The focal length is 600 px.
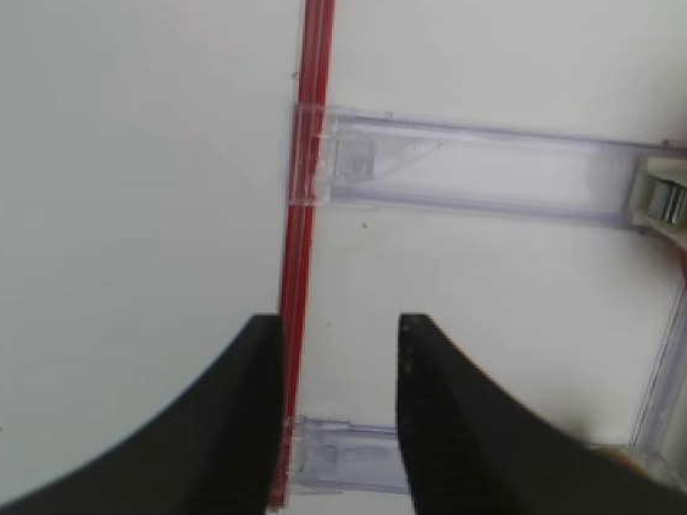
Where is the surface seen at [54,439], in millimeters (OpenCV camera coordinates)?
(-133, 84, 282)

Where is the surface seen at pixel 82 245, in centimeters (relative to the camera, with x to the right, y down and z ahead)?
(-10.7, -0.5, 24.5)

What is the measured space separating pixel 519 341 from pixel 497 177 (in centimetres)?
7.4

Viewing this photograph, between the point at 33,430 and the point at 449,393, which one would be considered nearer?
the point at 449,393

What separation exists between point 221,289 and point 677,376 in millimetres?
201

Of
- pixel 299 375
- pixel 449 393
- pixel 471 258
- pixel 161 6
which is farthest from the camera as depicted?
pixel 299 375

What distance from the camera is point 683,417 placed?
0.276 metres

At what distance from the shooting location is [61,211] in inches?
9.43

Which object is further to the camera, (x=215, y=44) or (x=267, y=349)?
(x=215, y=44)

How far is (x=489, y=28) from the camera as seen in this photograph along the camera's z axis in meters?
0.213

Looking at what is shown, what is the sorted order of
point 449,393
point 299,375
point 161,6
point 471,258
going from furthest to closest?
1. point 299,375
2. point 471,258
3. point 161,6
4. point 449,393

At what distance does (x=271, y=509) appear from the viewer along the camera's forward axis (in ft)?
0.974

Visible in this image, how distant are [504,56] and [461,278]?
90 mm

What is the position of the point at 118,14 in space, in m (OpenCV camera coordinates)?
(-0.081, -0.088, 0.211)

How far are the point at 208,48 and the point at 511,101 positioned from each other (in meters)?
0.115

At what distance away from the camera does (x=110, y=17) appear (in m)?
0.212

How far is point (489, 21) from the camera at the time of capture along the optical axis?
0.212 m

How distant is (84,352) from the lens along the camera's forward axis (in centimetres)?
26.4

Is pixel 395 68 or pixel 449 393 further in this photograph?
pixel 395 68

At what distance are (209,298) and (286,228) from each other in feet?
0.150

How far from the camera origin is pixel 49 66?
8.59 inches

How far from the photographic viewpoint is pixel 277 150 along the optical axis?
0.230 m
